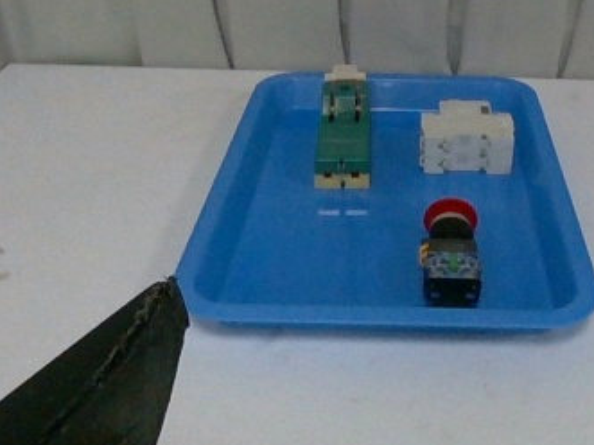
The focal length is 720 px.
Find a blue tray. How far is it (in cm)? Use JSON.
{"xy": [286, 253], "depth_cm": 51.5}
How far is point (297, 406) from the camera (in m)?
0.404
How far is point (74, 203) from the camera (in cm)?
56.6
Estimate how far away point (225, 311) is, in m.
0.423
